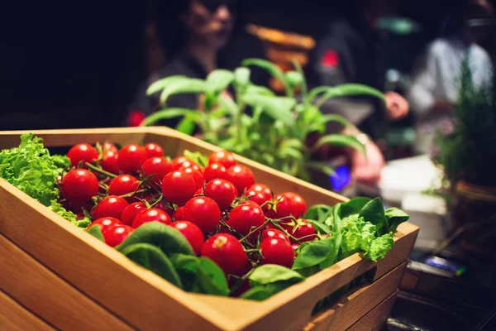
Checking: how far is the green leafy plant at 260,115 from the cherry tomato at 226,253, in mm? A rough figure will do.
Answer: It's about 377 mm.
depth from camera for the green leaf at 159,238
Answer in mm. A rough figure will do.
Answer: 445 mm.
From where the camera is, is the point at 121,260 the more distant one compared to the green leafy plant at 260,115? Reply YES or NO.
Answer: NO
Please report the distance between the lens and the tomato cluster at 187,203. Answer in mm. A rough figure will do.
Answer: Around 506 mm.
Estimate the distance between the camera and the cherry tomato at 226,253. Answer in mm. A rough figure will do.
Answer: It's 457 mm away.
